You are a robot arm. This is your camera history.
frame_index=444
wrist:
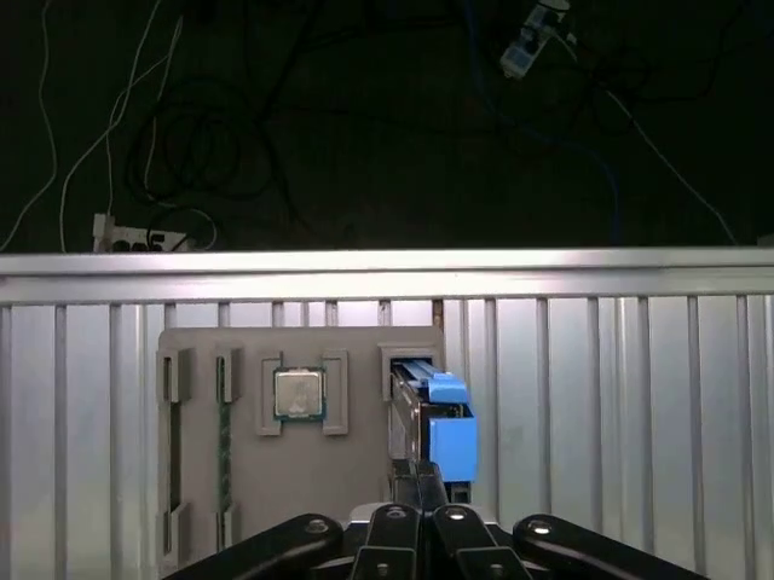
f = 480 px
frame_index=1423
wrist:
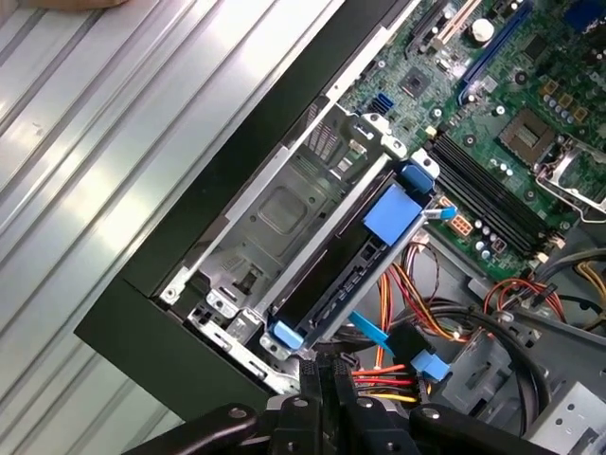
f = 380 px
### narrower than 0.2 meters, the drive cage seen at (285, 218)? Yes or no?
yes

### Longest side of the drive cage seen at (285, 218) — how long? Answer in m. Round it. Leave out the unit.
0.14

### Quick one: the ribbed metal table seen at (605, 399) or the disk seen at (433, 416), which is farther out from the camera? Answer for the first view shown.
ribbed metal table

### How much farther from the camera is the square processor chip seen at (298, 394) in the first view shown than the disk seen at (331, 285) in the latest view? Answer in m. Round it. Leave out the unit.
0.14

